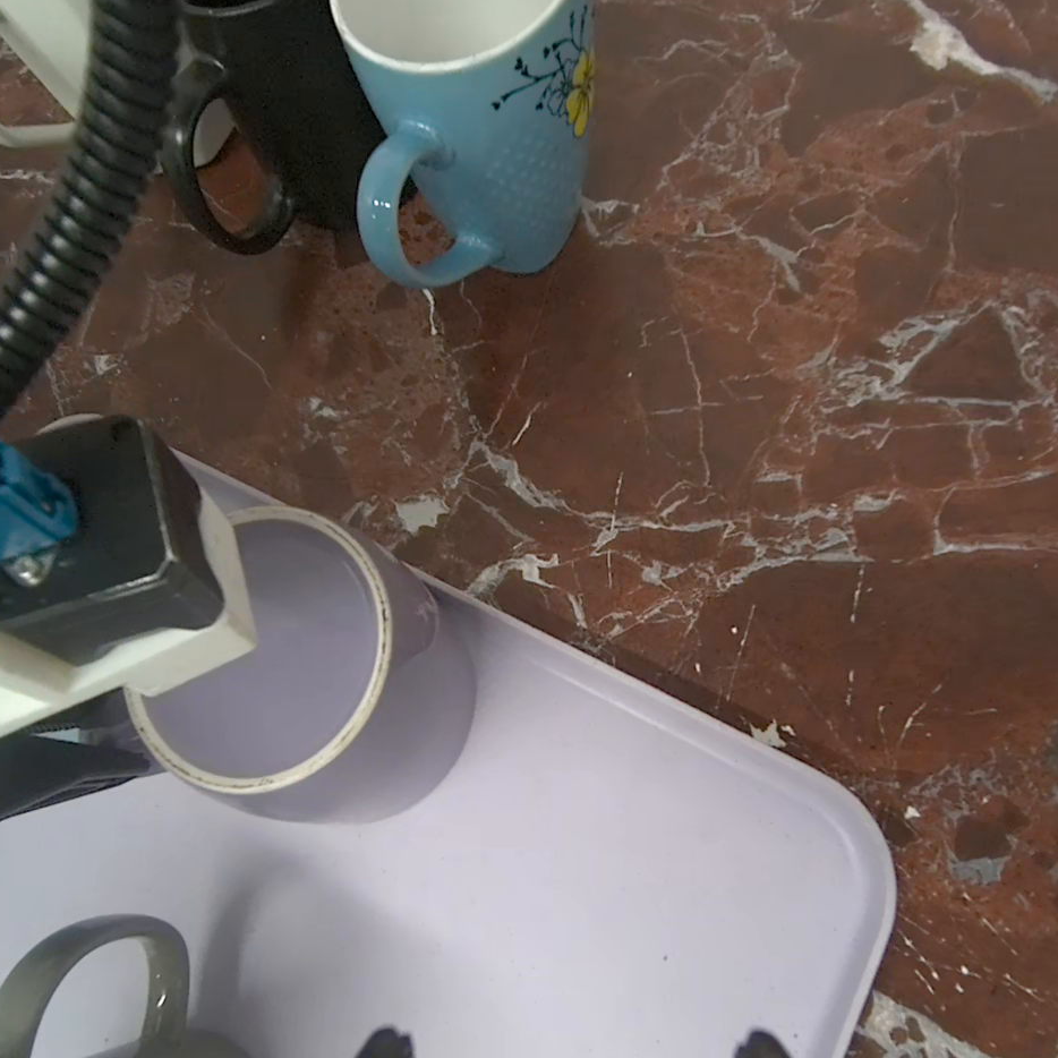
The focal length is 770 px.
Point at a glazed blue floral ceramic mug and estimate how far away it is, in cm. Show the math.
Pixel: (464, 20)
Endpoints: (377, 116), (592, 96)
Span in pixels = sqrt((592 - 377)^2 + (116 - 96)^2) = 216 px
True span: about 7.3 cm
Distance = focal length * true span / span in pixels = 770 * 7.3 / 216 = 26.0 cm
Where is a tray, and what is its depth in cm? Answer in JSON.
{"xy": [630, 894], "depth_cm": 25.9}
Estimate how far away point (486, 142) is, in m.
0.256
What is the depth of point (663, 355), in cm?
31.3
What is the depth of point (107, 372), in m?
0.351
